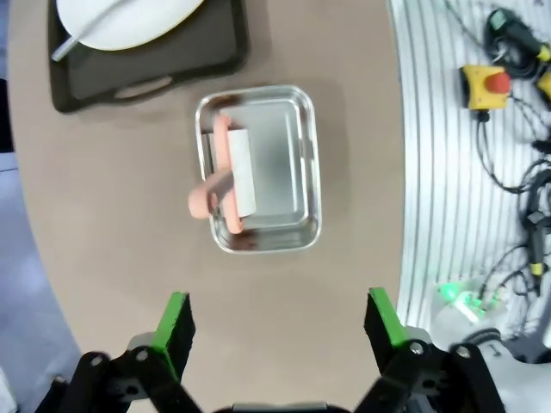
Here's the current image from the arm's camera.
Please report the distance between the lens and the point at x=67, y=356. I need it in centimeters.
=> roughly 166.7 cm
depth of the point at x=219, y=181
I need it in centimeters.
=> roughly 26.6 cm
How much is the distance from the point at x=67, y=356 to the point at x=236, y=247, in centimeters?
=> roughly 213.3 cm
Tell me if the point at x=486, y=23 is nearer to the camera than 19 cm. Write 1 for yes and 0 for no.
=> 0
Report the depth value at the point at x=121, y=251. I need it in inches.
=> roughly 17.0 in
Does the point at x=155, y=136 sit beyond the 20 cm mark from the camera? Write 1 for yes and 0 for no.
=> 1
